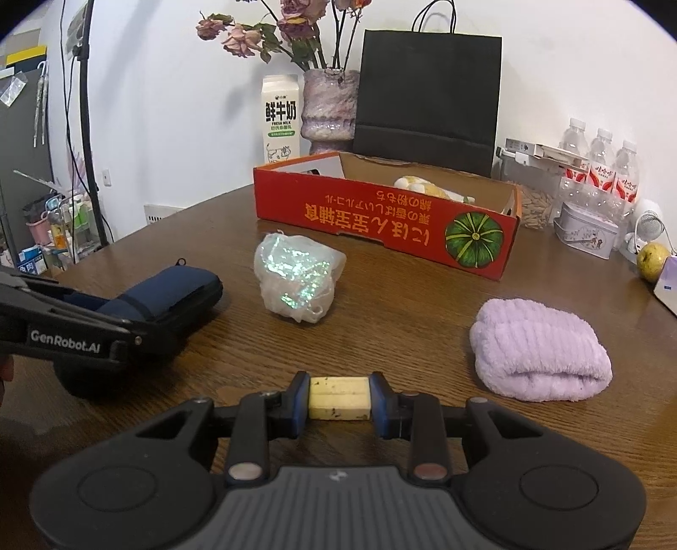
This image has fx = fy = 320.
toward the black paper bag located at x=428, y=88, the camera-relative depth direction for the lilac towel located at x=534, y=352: farther
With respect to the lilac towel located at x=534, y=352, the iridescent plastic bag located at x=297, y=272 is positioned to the left in the frame.
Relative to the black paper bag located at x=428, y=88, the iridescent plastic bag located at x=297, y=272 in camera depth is closer.
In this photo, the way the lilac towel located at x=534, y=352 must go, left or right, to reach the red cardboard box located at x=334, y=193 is left.
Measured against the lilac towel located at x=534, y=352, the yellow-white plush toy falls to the left in the image.
